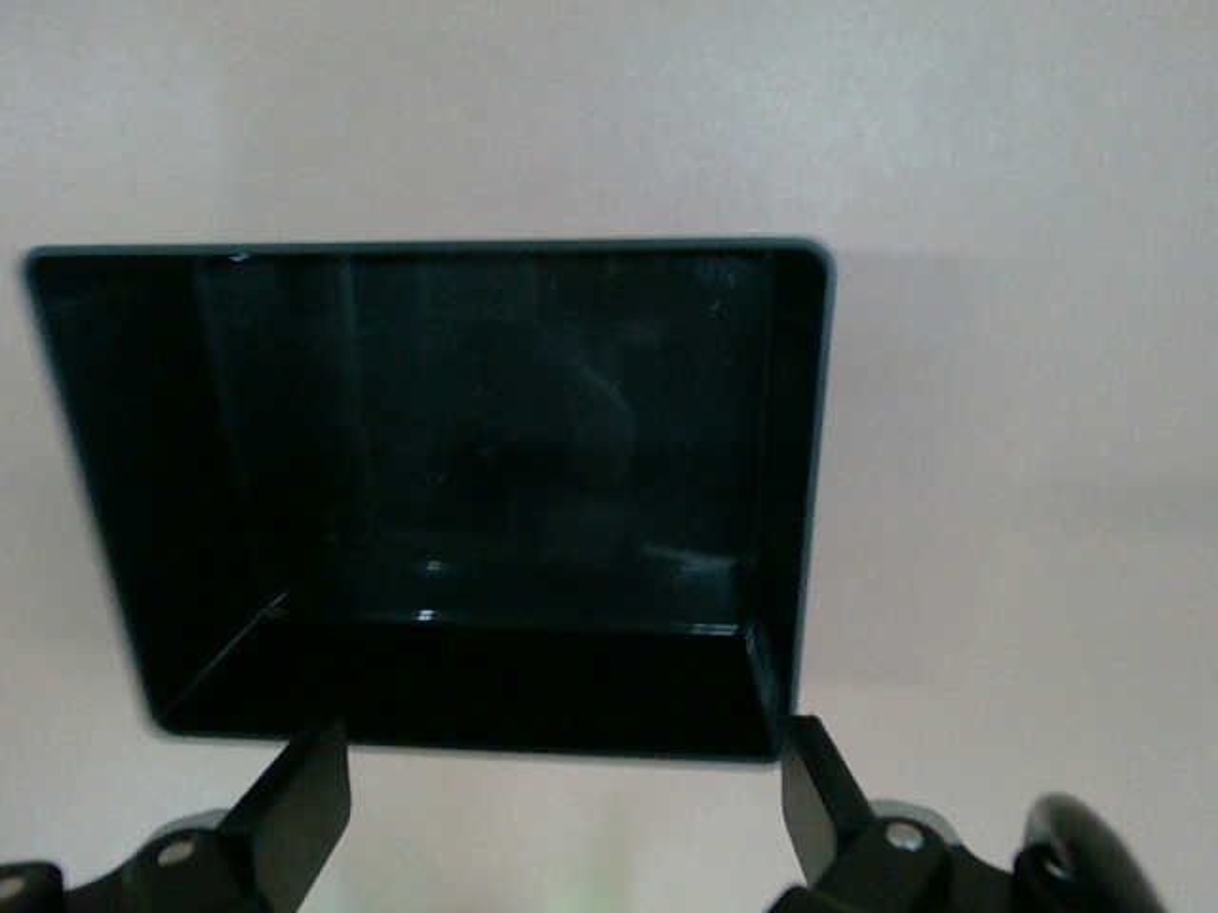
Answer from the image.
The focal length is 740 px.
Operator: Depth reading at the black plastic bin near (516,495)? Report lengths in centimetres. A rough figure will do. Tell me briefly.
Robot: Around 43 cm.
